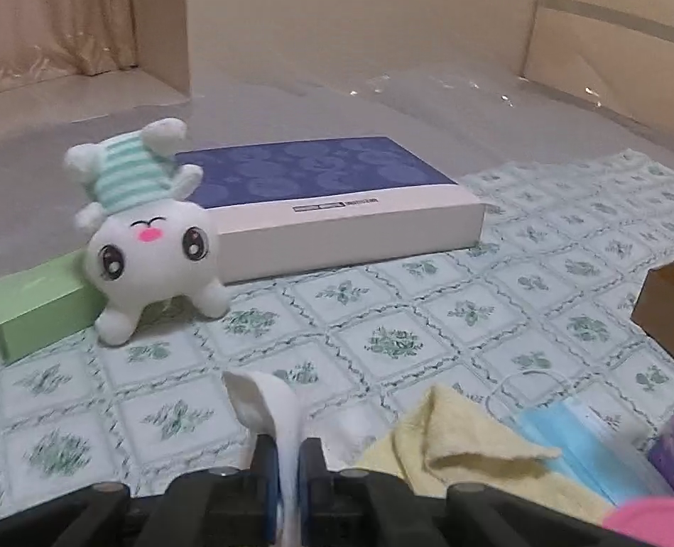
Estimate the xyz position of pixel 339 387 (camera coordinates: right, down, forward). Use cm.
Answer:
(0.3, 9.3, 42.8)

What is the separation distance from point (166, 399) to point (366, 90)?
111.2 cm

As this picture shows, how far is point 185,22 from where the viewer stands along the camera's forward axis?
1.175 metres

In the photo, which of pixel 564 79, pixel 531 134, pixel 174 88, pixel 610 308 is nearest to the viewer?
pixel 610 308

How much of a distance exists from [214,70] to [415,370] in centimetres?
107.3

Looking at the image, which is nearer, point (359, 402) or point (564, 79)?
point (359, 402)

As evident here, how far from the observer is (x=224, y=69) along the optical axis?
1.268m

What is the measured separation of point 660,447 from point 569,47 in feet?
5.556

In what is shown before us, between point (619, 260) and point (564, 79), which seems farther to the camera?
point (564, 79)

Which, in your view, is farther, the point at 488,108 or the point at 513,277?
the point at 488,108

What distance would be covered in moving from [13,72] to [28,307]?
5.395 ft

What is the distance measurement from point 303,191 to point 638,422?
1.424ft

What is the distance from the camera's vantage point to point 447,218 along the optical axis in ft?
1.995

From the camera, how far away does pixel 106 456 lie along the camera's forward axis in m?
0.344

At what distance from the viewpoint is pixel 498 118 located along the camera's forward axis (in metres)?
1.179

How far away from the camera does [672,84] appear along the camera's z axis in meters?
1.319

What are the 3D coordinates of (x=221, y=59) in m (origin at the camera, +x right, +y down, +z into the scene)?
(-0.283, -0.549, 1.251)

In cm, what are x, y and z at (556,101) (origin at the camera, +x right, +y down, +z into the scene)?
(69.4, -55.0, 150.9)

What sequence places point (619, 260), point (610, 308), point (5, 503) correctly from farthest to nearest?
point (619, 260) → point (610, 308) → point (5, 503)

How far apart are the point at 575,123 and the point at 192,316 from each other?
1.190m

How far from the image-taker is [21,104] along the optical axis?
1349 mm

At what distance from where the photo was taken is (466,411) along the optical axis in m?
0.351

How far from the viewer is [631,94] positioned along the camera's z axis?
1459mm
